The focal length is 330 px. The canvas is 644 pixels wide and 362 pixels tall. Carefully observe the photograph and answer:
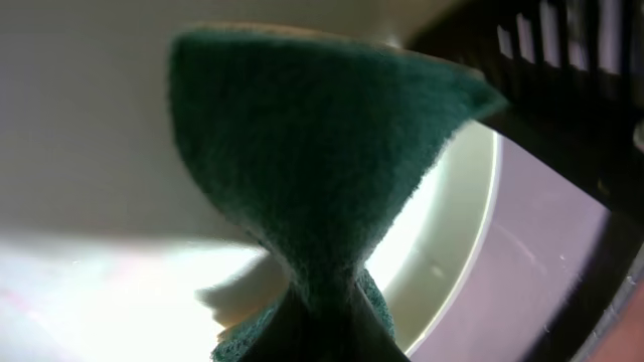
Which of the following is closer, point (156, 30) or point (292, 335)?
point (292, 335)

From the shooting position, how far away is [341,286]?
7.9 cm

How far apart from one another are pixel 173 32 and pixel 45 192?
0.06 m

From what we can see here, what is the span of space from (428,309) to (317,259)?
0.10 m

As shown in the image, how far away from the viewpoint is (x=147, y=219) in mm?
100

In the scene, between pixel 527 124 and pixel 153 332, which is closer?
pixel 527 124

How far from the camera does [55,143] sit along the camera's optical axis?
3.32 inches

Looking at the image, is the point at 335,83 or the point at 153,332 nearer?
the point at 335,83

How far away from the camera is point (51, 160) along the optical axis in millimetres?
86

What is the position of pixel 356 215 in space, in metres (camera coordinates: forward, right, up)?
(0.080, 0.008, -0.009)

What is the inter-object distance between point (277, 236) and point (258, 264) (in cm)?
4.2

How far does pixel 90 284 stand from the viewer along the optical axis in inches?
4.03

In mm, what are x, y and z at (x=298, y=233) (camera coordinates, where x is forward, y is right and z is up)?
(81, -6, -13)

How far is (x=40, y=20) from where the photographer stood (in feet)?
0.25

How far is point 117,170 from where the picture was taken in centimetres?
9.2

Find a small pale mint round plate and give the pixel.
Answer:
(453, 231)

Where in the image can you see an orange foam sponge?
(322, 151)

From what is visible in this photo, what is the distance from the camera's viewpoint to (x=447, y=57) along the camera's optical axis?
3.47 inches
